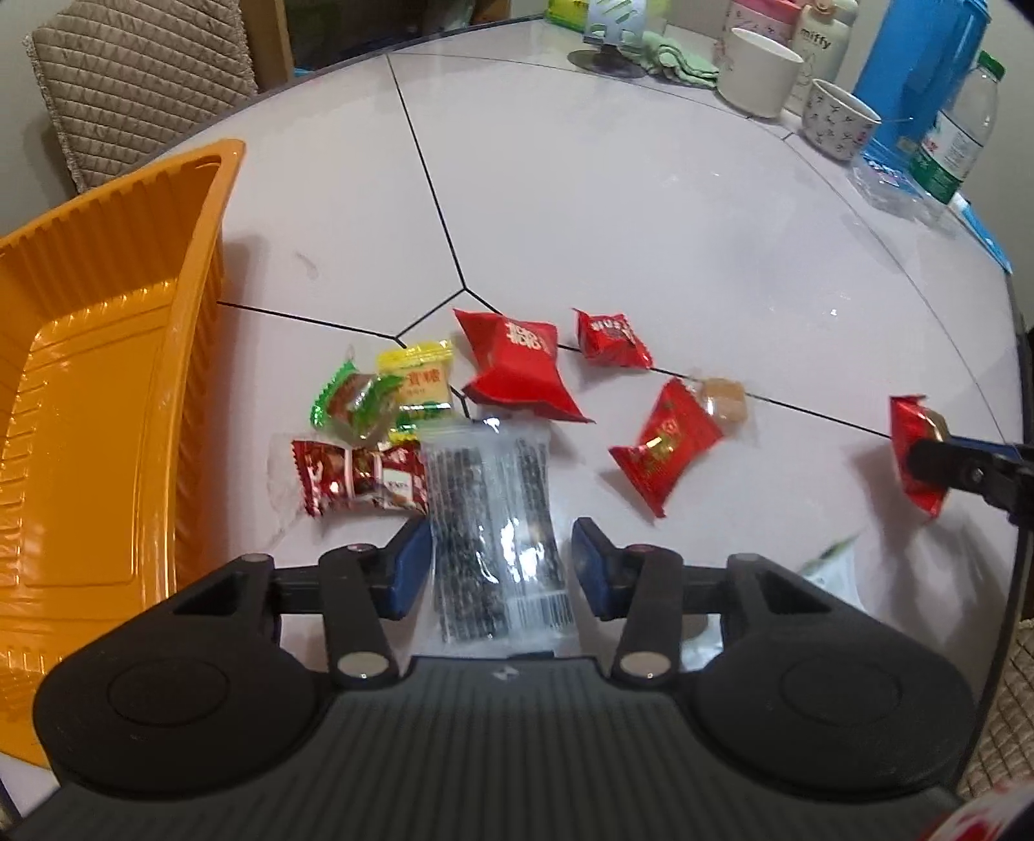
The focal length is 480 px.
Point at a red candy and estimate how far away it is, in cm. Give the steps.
Position in the image: (608, 339)
Endpoints: (611, 365), (616, 314)
Span in pixels = √((616 - 611)² + (365 - 314)²) = 51 px
Real span ≈ 2.2 cm
Distance from the camera = focal length × real span / span in pixels = 480 × 2.2 / 51 = 20.7 cm
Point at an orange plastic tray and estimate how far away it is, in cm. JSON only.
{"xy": [109, 284], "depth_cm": 21.0}
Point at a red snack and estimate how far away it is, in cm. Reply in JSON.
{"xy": [515, 354], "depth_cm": 17.6}
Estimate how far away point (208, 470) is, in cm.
17.7
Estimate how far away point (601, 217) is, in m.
0.272
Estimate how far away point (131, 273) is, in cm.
21.2
